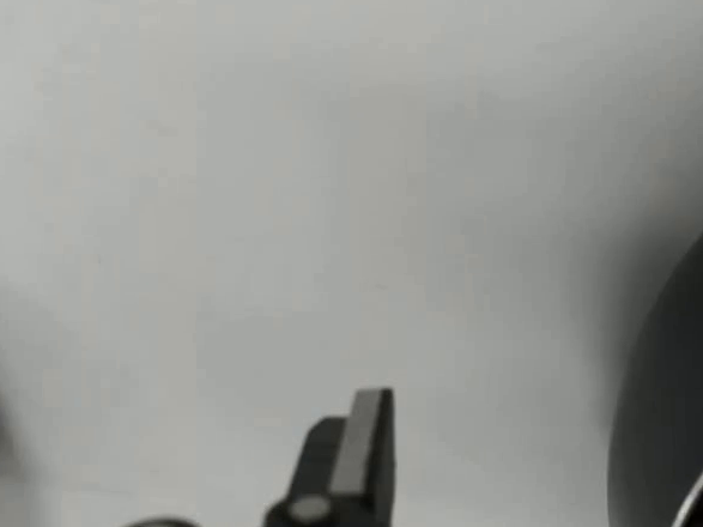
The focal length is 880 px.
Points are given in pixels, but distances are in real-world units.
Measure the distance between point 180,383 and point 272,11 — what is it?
0.423 feet

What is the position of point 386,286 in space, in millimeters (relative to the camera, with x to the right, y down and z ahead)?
(12, 8, 283)

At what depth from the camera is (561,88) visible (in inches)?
9.89

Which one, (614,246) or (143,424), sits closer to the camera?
(614,246)

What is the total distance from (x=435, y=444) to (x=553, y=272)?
7.6cm

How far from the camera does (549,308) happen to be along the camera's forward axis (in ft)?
0.909

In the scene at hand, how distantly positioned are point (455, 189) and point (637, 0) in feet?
0.243

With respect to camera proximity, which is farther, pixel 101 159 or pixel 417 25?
pixel 101 159

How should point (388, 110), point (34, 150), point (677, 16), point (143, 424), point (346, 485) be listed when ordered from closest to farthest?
point (346, 485)
point (677, 16)
point (388, 110)
point (34, 150)
point (143, 424)

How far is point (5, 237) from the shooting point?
0.298m

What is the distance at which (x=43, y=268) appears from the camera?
0.300m

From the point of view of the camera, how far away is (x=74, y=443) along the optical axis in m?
0.325

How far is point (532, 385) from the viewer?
0.946ft

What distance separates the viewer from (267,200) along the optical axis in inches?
10.96

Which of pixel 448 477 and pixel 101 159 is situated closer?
pixel 101 159

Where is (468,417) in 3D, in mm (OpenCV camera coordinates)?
(40, 53, 297)

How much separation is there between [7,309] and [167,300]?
54 millimetres

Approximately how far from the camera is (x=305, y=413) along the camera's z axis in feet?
1.004

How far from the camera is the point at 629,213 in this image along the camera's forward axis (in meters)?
0.262

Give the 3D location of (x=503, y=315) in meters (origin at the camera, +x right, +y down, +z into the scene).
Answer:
(0.049, 0.017, 0.281)

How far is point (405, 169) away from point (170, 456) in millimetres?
137

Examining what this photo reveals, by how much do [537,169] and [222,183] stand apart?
0.096m

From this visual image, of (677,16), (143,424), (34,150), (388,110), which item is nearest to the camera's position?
(677,16)
